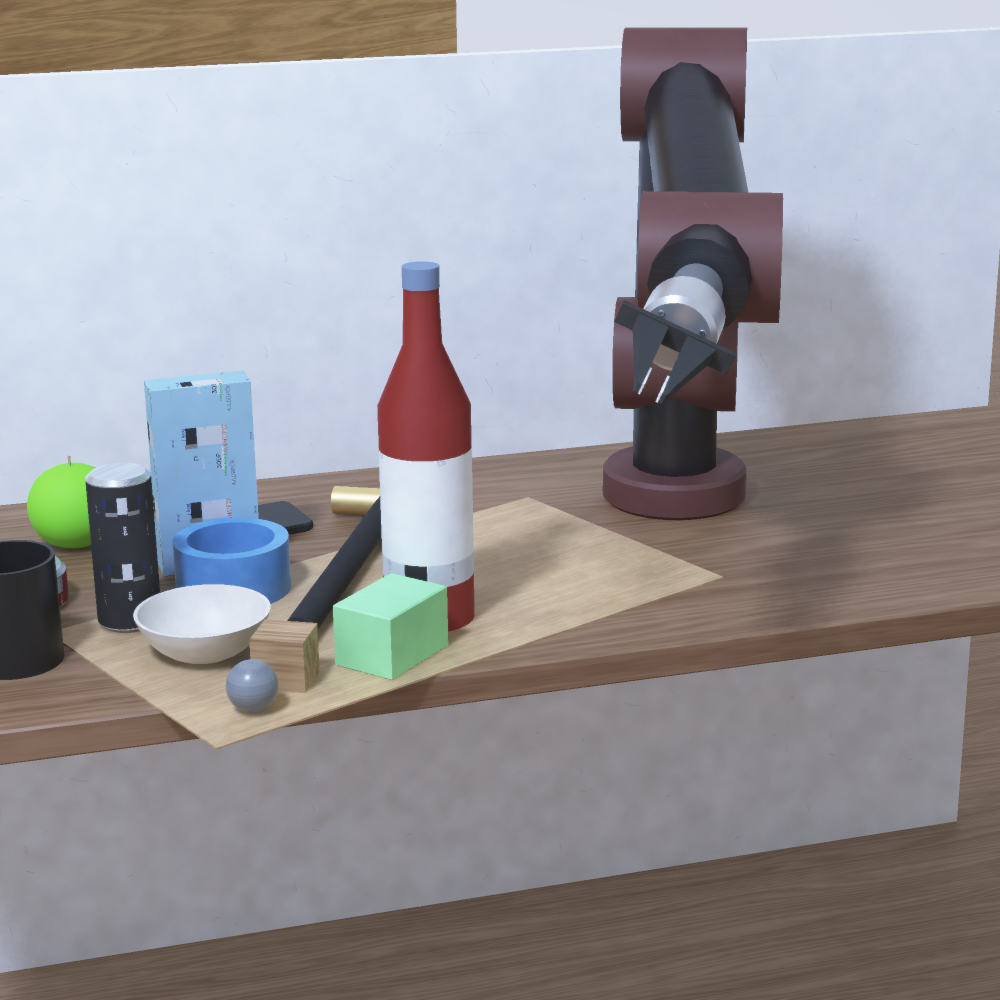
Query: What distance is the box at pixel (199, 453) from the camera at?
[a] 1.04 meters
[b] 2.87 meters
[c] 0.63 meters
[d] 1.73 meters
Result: [d]
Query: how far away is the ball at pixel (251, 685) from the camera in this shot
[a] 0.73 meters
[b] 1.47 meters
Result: [b]
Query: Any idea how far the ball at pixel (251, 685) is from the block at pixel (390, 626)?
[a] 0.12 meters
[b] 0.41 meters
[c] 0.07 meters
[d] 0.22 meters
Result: [a]
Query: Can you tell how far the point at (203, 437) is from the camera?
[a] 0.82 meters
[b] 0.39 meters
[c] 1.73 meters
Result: [c]
